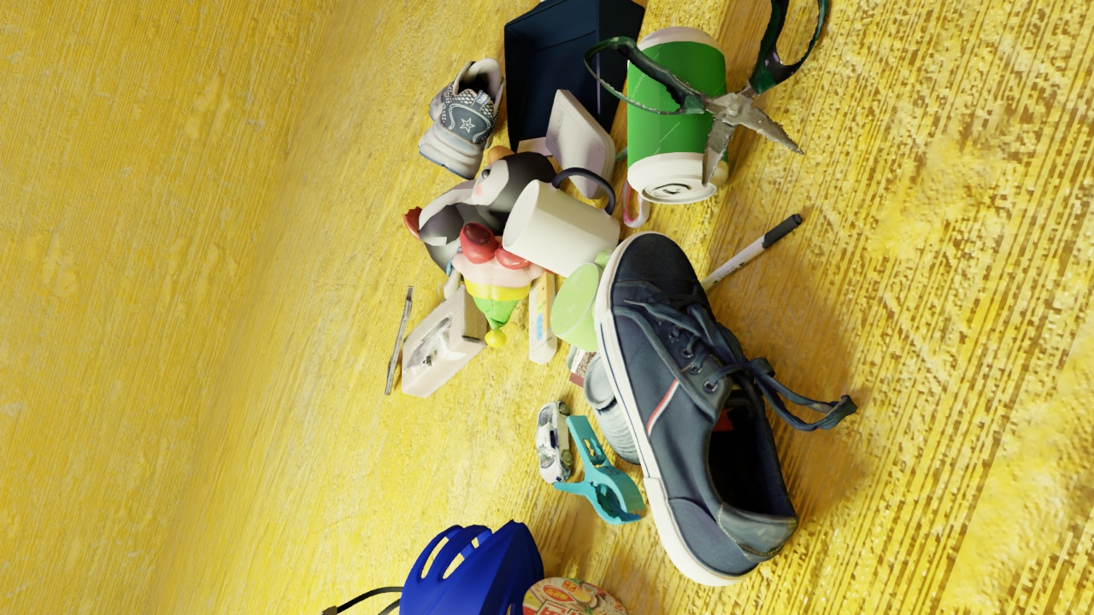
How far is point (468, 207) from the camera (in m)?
0.895
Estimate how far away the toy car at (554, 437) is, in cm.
80.9
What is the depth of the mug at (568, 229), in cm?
81.1
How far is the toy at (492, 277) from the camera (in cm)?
91.2
